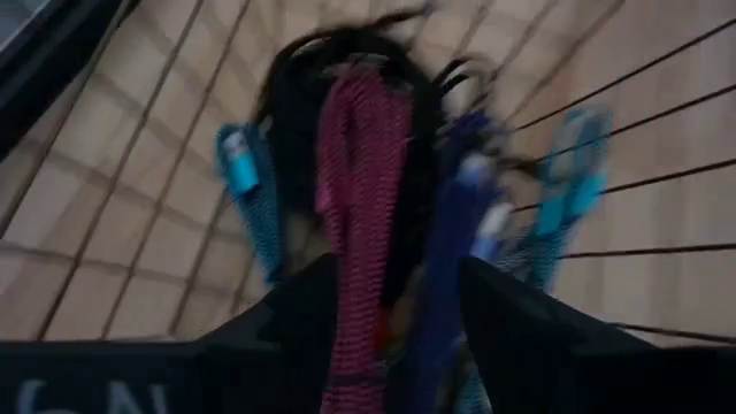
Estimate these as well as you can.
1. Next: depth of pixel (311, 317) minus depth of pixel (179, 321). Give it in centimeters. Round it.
-11 centimetres
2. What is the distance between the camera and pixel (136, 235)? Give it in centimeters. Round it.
19 centimetres
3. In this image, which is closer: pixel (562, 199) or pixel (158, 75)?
pixel (562, 199)
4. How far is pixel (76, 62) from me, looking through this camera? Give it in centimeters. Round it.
20 centimetres
